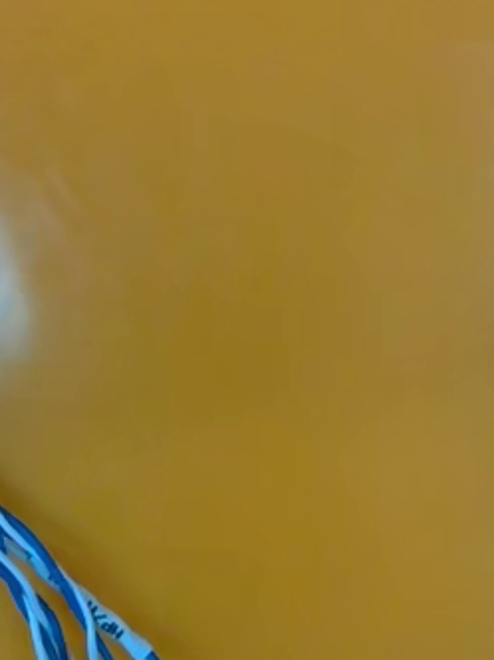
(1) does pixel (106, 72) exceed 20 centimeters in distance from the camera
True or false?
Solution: false
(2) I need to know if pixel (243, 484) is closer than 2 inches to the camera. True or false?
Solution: false
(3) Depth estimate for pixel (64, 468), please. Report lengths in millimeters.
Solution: That's 107 millimeters.
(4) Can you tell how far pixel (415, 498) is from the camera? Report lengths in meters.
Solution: Approximately 0.106 meters.
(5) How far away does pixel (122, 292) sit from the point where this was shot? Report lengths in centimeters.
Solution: Depth: 10.6 centimeters.
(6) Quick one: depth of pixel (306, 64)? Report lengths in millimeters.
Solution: Around 104 millimeters.
